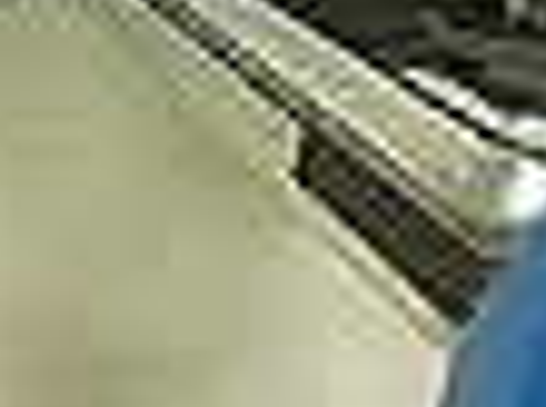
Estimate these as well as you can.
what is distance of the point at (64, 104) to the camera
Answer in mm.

1034 mm

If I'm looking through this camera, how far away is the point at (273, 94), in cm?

51.0 cm

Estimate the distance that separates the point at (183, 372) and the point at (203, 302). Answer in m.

0.086 m

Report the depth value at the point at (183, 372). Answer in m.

1.038 m

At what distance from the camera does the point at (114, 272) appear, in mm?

1022 mm

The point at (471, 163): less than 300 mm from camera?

no

